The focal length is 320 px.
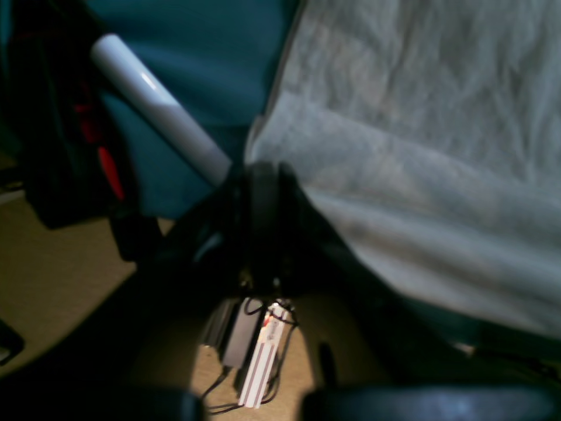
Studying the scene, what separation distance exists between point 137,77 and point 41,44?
0.036 meters

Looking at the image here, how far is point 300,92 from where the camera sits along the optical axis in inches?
6.56

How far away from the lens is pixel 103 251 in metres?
0.819

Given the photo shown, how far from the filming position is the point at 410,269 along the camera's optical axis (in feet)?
0.558

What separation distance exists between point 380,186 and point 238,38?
0.345 ft

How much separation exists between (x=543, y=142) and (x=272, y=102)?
6.65 inches

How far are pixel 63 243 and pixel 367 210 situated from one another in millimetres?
886

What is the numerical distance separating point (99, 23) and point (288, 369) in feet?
3.256

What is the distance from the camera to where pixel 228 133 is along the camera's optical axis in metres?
0.157

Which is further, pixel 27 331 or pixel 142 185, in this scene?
pixel 27 331

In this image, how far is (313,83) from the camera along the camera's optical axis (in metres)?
0.169

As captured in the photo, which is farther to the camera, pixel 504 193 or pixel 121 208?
pixel 504 193

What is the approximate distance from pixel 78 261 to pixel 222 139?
33.05 inches

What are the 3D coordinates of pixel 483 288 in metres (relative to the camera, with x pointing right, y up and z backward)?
(0.112, -0.043, -0.183)

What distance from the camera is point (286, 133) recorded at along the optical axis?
0.521ft

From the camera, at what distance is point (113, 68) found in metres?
0.133

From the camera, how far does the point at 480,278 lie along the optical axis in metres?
0.181

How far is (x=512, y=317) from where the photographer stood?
0.189 metres

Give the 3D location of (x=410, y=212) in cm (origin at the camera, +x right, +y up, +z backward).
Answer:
(6.9, -0.1, -17.4)

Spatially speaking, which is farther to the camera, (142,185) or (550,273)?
(550,273)

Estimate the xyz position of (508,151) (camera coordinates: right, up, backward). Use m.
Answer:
(0.135, 0.035, -0.196)

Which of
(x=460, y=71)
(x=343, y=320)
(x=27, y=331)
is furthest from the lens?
(x=27, y=331)

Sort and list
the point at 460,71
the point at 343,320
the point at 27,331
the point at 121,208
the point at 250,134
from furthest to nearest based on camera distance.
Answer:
the point at 27,331
the point at 460,71
the point at 250,134
the point at 121,208
the point at 343,320
